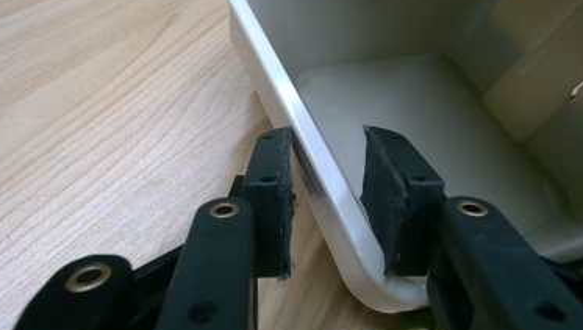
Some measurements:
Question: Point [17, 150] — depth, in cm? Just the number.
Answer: 15

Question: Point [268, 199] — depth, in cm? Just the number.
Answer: 8

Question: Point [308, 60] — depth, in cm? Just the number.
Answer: 20

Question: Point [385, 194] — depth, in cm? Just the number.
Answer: 9

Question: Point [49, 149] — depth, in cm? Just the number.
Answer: 15

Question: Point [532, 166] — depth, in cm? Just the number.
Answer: 19

